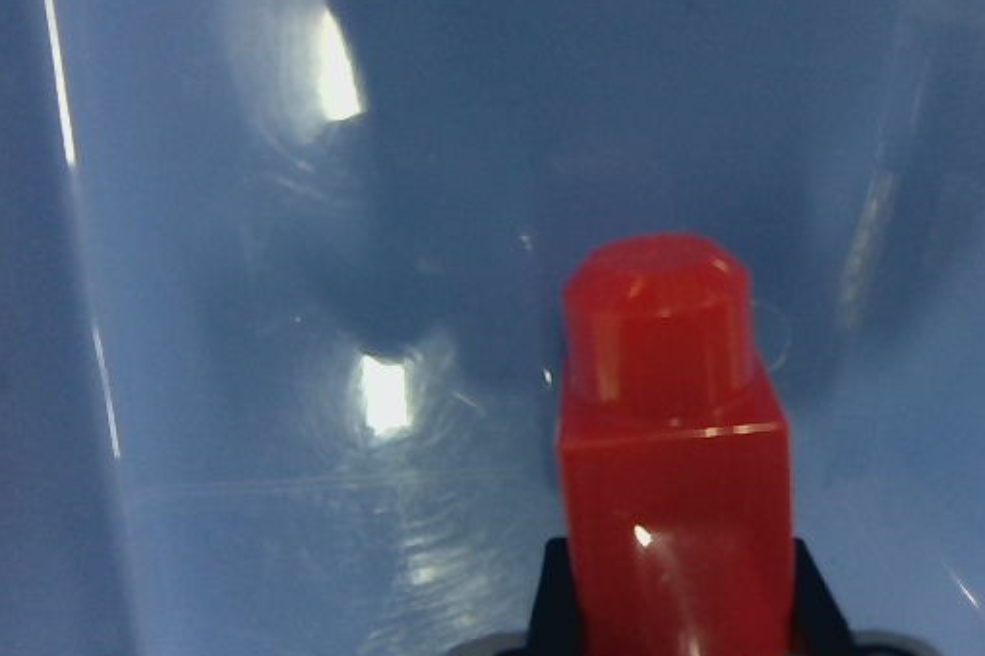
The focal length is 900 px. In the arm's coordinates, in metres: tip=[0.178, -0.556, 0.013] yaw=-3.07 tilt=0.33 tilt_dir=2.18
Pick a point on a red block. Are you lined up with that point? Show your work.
Red block: at (676, 473)
Spot straight below the gripper: (651, 524)
Gap right in the picture ≈ -0.005 m (measured in the arm's xy plane; from this camera angle, the point appears right of the landing spot)
Gap up in the picture ≈ 0.039 m
Picture right, in the arm's axes = (cos(yaw), sin(yaw)) = (cos(-3.07), sin(-3.07)) = (-0.997, -0.072)
Picture up, in the arm's axes = (-sin(yaw), cos(yaw)) = (0.072, -0.997)
Move = gap right * picture right + gap up * picture up = -0.005 * (-0.997, -0.072) + 0.039 * (0.072, -0.997) = (0.008, -0.039) m
New position = tip + move = (0.178, -0.556) + (0.008, -0.039) = (0.186, -0.595) m
Length of the move = sqrt(0.008^2 + (-0.039)^2) = 0.040 m
Lined up (within 0.02 m)? 0.040 >= 0.02, so no
